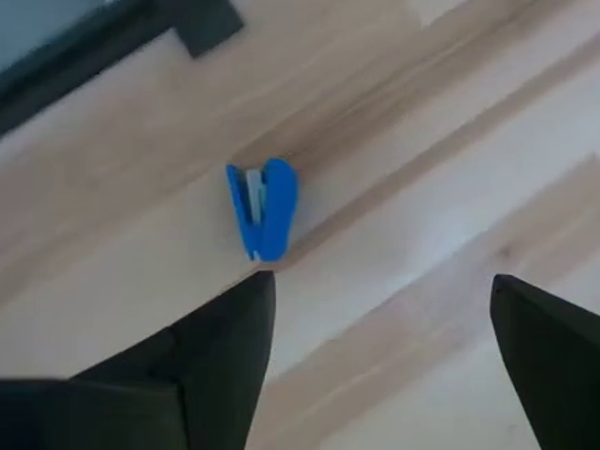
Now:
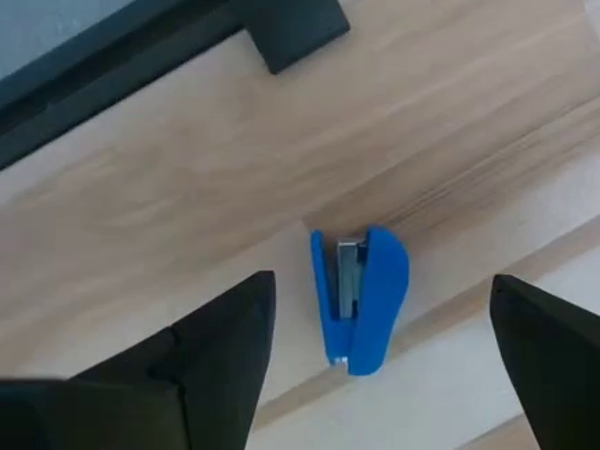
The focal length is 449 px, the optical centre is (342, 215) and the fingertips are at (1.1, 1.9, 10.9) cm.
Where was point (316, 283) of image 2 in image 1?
[234, 201]
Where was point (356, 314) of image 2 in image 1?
[263, 218]
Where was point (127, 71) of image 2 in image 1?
[85, 63]
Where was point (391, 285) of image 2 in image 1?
[287, 195]
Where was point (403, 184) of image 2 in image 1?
[295, 130]
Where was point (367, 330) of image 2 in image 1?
[272, 229]
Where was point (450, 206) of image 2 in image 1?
[331, 142]
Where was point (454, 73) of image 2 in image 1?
[322, 51]
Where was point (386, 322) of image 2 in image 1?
[285, 221]
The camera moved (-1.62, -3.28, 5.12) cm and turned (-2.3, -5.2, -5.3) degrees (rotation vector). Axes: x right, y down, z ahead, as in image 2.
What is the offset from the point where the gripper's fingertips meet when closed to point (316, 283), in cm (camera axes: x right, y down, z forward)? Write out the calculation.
In image 1: (234, 201)
Lens distortion: small
With the camera's turn undone = (234, 201) rotated by (2.3, 5.2, 5.3) degrees = (279, 175)
Parallax in y = 175 − 283 = -108 px
Pixels from centre = 175 − 215 = -40 px
Depth = (focal length × move down − pixels from centre × move ahead) / parallax = (449 × (-3.28) − (-40) × 5.12) / (-108) = (-1472.72 − (-204.8)) / (-108) = -1267.92 / (-108) = 11.7 cm
Right of the camera = (x − centre x) × depth / focal length = (316 − 342) × 11.7 / 449 = -0.7 cm
Down from the camera = (y − centre y) × depth / focal length = (283 − 215) × 11.7 / 449 = 1.8 cm
From the fingertips = (right, down, depth) − fingertips = (-0.7, 1.8, 11.7) − (1.1, 1.9, 10.9) = (-1.8, -0.1, 0.8) cm
Would closing now pinch that exact spot? maybe
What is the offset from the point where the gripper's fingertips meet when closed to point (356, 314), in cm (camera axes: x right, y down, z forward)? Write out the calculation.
In image 1: (263, 218)
Lens distortion: small
With the camera's turn undone = (263, 218) rotated by (2.3, 5.2, 5.3) degrees = (305, 195)
Parallax in y = 195 − 314 = -119 px
Pixels from centre = 195 − 215 = -20 px
Depth = (focal length × move down − pixels from centre × move ahead) / parallax = (449 × (-3.28) − (-20) × 5.12) / (-119) = (-1472.72 − (-102.4)) / (-119) = -1370.32 / (-119) = 11.5 cm
Right of the camera = (x − centre x) × depth / focal length = (356 − 342) × 11.5 / 449 = 0.4 cm
Down from the camera = (y − centre y) × depth / focal length = (314 − 215) × 11.5 / 449 = 2.5 cm
From the fingertips = (right, down, depth) − fingertips = (0.4, 2.5, 11.5) − (1.1, 1.9, 10.9) = (-0.7, 0.6, 0.6) cm
Would closing now pinch that exact spot? yes
